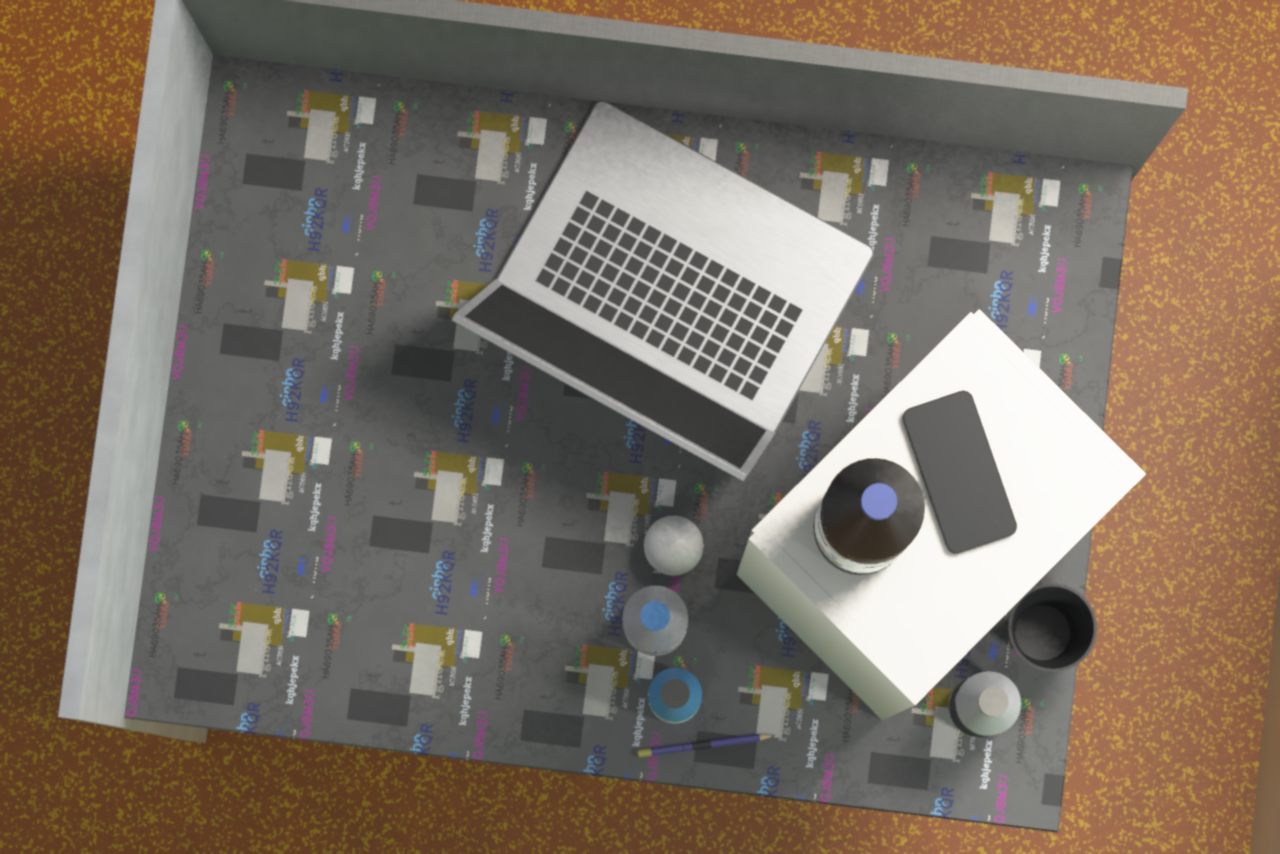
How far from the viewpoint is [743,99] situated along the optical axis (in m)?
4.242

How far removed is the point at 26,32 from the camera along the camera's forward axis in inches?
203.93

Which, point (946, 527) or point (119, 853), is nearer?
point (946, 527)

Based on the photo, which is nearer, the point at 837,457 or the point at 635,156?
the point at 837,457

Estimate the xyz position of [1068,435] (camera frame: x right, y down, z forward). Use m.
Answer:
(0.396, 0.008, 3.776)

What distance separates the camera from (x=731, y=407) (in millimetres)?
4312

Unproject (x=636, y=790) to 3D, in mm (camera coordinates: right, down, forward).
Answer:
(-4, 453, 5084)

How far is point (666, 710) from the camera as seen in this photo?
4.189m

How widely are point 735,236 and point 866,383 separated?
0.209m

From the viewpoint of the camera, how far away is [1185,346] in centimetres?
513.6

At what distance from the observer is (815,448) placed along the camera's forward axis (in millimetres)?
4320

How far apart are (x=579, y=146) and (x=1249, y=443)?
1.185 meters

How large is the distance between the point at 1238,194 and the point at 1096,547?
19.02 inches

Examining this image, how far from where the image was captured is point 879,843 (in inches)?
199.87

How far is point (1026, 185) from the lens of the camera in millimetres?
4346

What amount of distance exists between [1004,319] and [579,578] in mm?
528
